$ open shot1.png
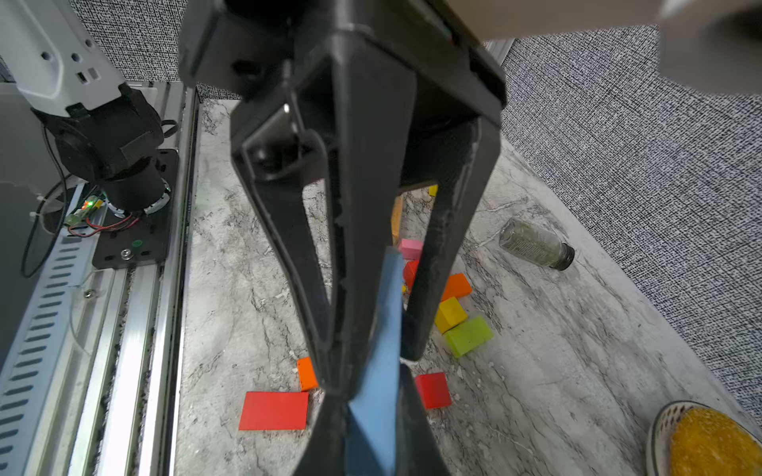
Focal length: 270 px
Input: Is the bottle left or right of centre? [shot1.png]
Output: right
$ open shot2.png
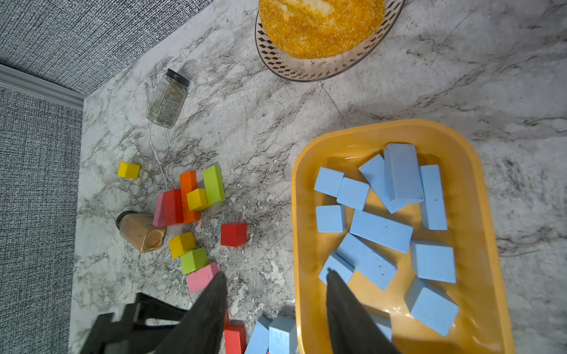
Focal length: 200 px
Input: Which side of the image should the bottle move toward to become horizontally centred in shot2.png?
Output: right
